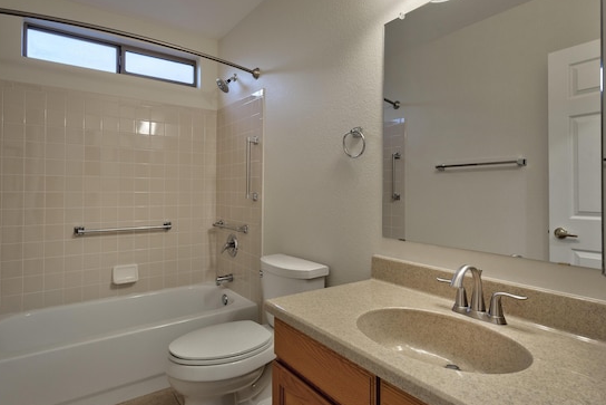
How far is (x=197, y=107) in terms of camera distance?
2.85 m

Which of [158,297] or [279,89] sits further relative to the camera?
[158,297]

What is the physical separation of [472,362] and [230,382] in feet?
3.54

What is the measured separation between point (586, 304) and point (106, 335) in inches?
86.5

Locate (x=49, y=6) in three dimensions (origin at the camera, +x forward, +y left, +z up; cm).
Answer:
(222, 177, 137)

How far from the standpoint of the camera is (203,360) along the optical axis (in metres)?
1.43

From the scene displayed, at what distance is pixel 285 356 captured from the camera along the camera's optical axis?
1.02 metres

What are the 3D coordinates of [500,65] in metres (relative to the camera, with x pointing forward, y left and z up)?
(1.04, -0.65, 0.45)

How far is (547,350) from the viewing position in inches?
29.6

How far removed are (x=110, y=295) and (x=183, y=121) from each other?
1537 millimetres

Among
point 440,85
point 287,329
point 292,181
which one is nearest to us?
point 287,329

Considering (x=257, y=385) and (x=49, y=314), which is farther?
(x=49, y=314)

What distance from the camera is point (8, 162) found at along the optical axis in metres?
2.13

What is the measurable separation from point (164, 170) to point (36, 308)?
1313mm

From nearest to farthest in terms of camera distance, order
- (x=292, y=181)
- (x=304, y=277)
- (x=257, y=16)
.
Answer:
(x=304, y=277) < (x=292, y=181) < (x=257, y=16)

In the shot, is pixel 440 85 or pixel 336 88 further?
pixel 336 88

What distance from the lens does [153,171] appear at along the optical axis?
2643mm

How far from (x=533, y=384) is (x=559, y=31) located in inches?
37.0

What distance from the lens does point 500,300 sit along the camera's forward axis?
0.94m

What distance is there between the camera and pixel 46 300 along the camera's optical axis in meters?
2.24

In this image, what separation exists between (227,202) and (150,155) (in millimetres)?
734

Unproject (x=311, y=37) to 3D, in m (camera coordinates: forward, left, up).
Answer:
(1.80, -0.05, 0.93)

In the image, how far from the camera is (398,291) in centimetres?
121
